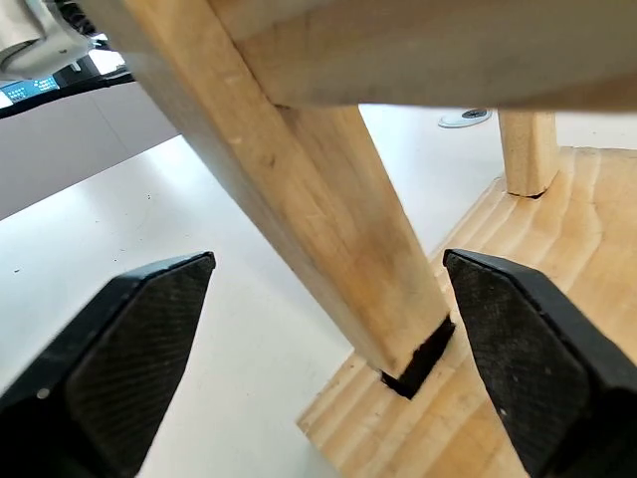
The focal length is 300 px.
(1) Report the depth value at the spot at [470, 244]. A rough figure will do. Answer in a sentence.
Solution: Along the camera's viewing axis, the spot at [470, 244] is 20 cm out.
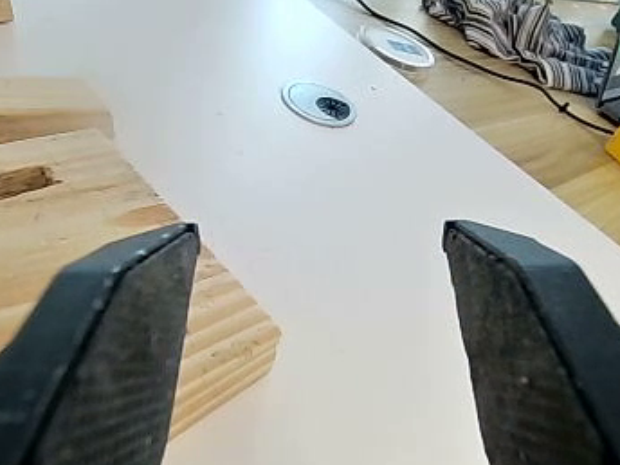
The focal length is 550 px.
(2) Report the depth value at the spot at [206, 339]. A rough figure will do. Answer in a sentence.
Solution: Along the camera's viewing axis, the spot at [206, 339] is 19 cm out.
